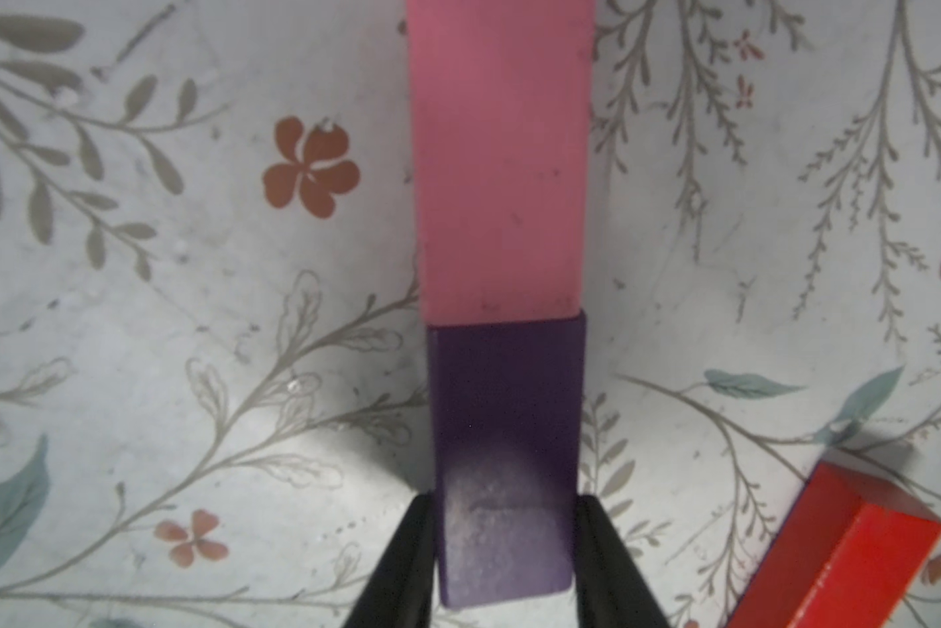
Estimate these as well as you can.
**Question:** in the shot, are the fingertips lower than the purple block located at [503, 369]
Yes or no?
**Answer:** Yes

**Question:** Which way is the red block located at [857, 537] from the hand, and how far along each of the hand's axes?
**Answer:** Right: 8.6 centimeters, down: 1.6 centimeters, forward: 0.6 centimeters

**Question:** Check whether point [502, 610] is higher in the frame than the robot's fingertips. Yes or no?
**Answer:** No

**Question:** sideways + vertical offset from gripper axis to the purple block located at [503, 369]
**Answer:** Right: 0.0 centimeters, up: 3.8 centimeters

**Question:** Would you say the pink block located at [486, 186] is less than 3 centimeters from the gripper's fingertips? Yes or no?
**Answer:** No

